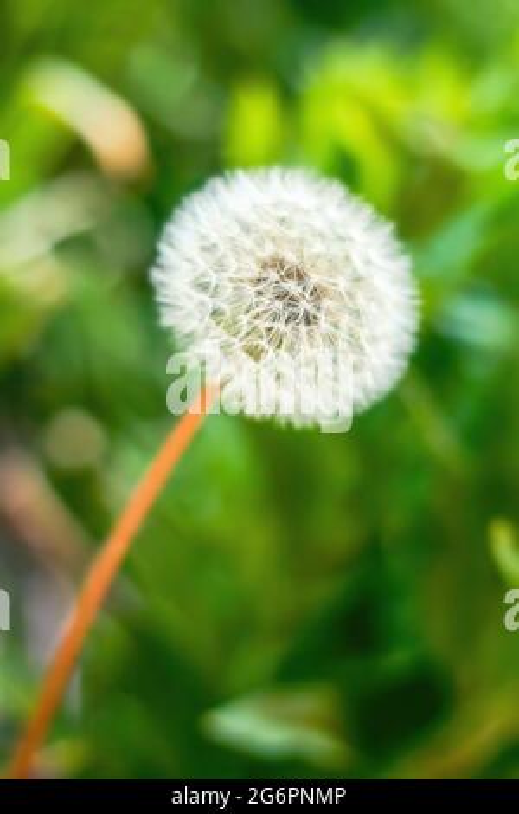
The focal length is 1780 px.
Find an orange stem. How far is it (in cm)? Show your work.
Location: (102, 582)
Endpoints: (9, 776), (203, 388)
Apparent size = sqrt((203 - 9)**2 + (776 - 388)**2) = 434 px
Physical size ~ 6.8 cm
Distance = focal length * physical size / apparent size = 1780 * 6.8 / 434 = 27.9 cm
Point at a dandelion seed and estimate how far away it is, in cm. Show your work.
Location: (288, 293)
Endpoints: (180, 210), (398, 376)
Apparent size = sqrt((398 - 180)**2 + (376 - 210)**2) = 274 px
Physical size ~ 4.3 cm
Distance = focal length * physical size / apparent size = 1780 * 4.3 / 274 = 27.9 cm
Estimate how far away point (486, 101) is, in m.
0.356
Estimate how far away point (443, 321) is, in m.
0.350
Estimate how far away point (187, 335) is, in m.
0.276
